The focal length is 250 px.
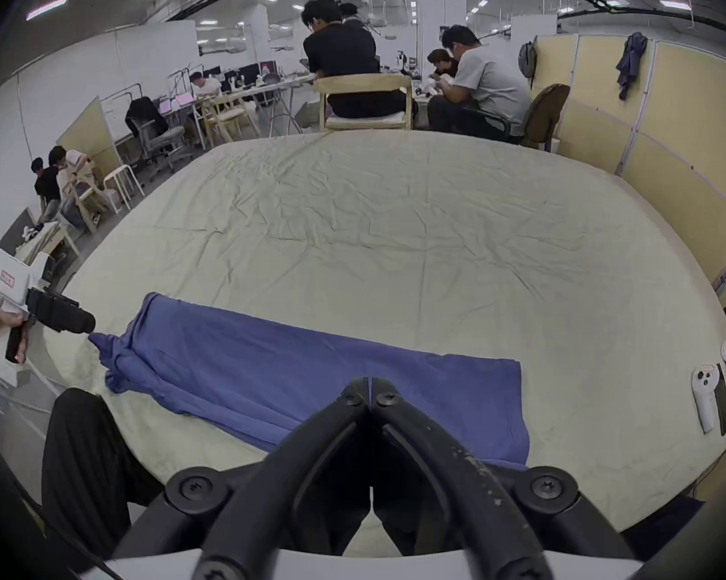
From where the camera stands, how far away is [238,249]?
0.441 meters

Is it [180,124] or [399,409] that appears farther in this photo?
[180,124]

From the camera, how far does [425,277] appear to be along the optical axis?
365mm

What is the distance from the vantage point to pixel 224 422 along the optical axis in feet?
0.748

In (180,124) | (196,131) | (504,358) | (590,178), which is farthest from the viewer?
(196,131)

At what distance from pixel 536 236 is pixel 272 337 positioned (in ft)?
1.601

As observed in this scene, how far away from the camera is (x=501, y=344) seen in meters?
0.284

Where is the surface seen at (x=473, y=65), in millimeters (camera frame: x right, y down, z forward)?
(549, -1124, 855)

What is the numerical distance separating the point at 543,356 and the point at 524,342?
32mm

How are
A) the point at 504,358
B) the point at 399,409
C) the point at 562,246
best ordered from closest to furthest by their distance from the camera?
the point at 399,409 → the point at 504,358 → the point at 562,246

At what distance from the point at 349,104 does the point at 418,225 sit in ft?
3.659

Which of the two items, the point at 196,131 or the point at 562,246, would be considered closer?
the point at 562,246

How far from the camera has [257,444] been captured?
0.222 metres

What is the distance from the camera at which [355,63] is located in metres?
0.868

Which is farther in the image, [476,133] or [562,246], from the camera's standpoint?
[476,133]

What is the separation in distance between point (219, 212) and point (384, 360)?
0.531m

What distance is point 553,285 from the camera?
0.330 meters

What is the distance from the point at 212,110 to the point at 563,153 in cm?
387.2

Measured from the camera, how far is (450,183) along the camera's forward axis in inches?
21.61

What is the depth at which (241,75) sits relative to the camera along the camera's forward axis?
4.076 meters

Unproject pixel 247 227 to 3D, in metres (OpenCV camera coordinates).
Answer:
(-0.241, -0.127, 0.484)

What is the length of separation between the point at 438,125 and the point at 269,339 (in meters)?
1.504

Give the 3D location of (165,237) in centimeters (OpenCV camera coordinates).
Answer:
(-49.0, -12.0, 49.7)
